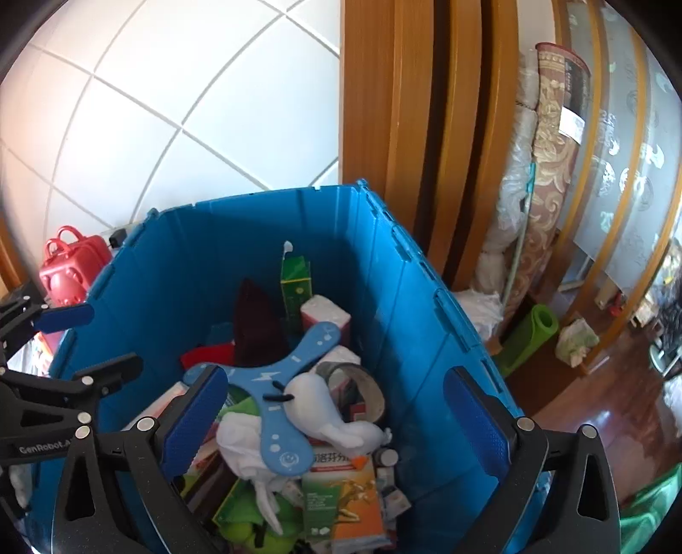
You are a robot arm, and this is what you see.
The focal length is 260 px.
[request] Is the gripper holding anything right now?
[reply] No, it's open and empty
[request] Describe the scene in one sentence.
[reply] A robot gripper is open over a blue bin full of mixed household items and toys, next to a white tiled wall and a wooden slatted partition.
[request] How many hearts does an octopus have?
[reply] Three
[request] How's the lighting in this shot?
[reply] Bright overall, darker inside the bin
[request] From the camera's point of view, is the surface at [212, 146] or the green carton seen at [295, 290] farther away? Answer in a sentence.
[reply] That's the surface at [212, 146].
